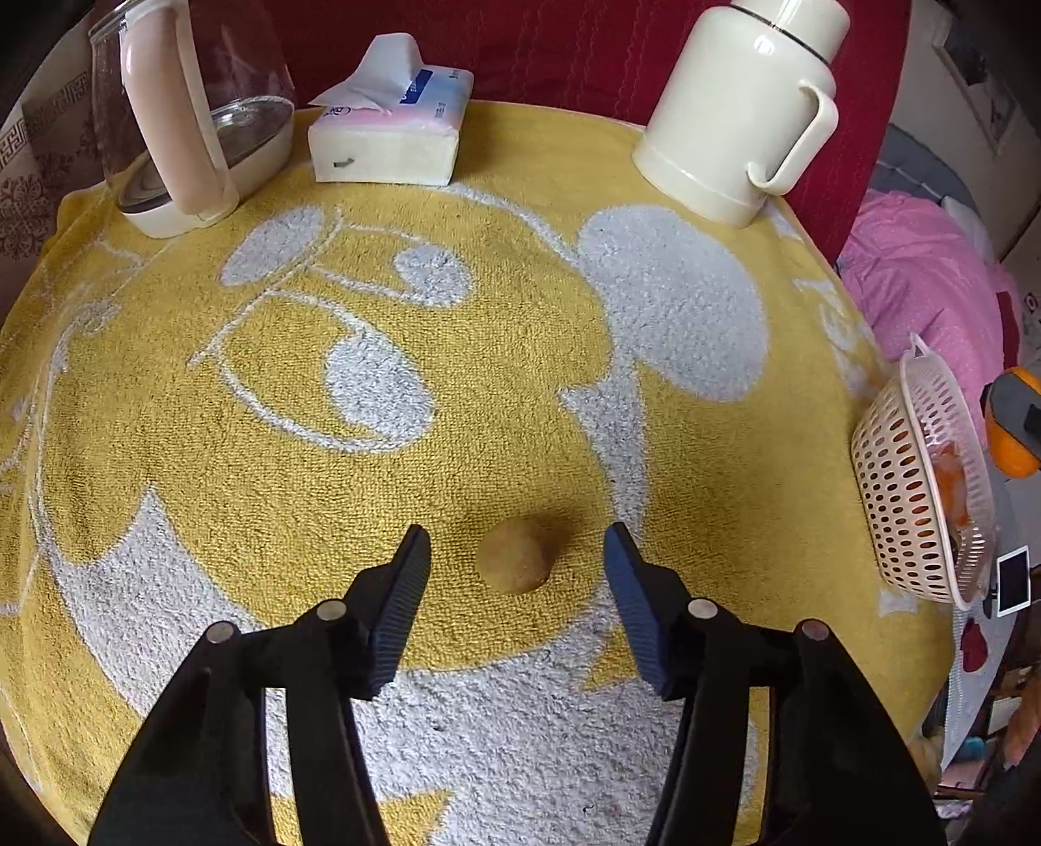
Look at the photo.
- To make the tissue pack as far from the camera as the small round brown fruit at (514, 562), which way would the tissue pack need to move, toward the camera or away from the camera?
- toward the camera
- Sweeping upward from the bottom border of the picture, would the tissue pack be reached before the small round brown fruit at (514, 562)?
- no
